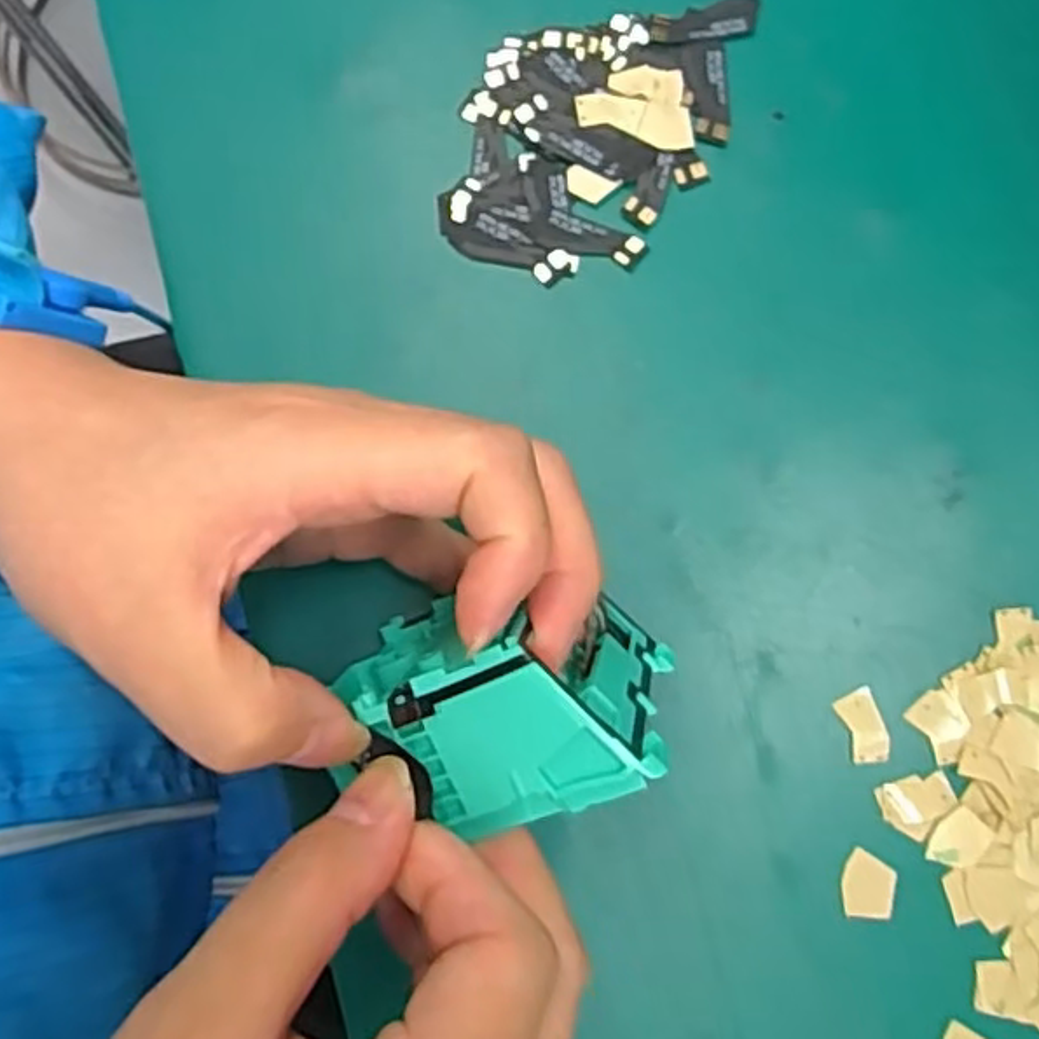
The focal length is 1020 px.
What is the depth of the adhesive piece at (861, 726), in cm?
28.6
